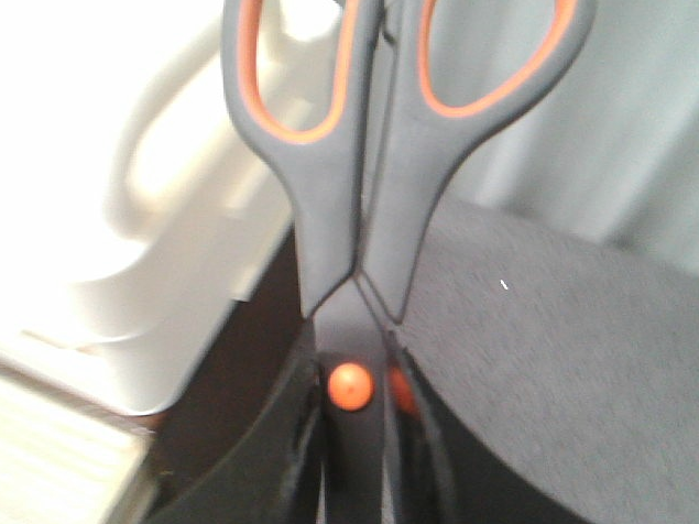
- camera proximity the surface at [185, 205] vs the surface at [164, 401]: The surface at [185, 205]
- farther from viewpoint the surface at [170, 400] vs the surface at [337, 506]: The surface at [170, 400]
- the surface at [407, 386] ↔ the surface at [402, 157] distance: 0.04 m
- depth to the surface at [407, 386]: 0.09 m
- the surface at [337, 506]–the surface at [164, 401] distance: 0.17 m
- farther from camera (the surface at [402, 157] vs the surface at [299, 470]): The surface at [402, 157]
- the surface at [185, 205] ↔ the surface at [170, 400] distance: 0.10 m
